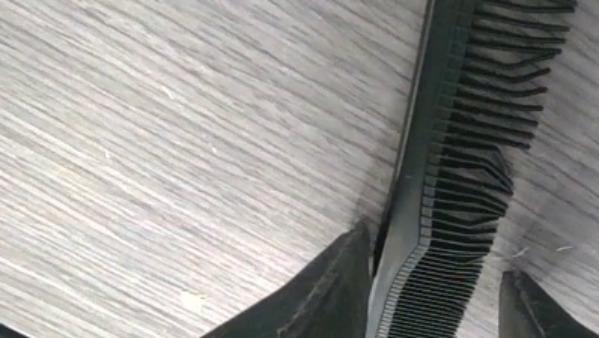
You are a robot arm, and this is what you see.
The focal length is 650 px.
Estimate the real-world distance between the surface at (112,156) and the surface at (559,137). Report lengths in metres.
approximately 0.100 m
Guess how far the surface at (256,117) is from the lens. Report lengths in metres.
approximately 0.141 m
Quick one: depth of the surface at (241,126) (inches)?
approximately 5.6 in
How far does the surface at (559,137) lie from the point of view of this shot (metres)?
approximately 0.120 m
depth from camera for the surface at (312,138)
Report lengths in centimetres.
approximately 13.9 cm
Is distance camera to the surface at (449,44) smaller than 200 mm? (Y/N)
Y
